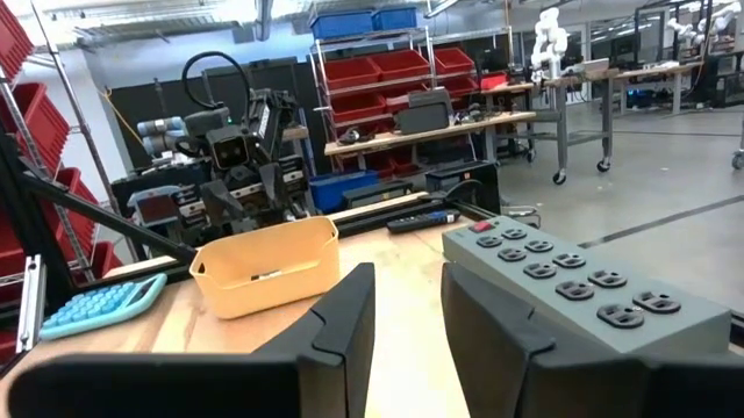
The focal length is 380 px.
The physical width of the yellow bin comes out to 0.184 meters.
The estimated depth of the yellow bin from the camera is 0.492 meters.
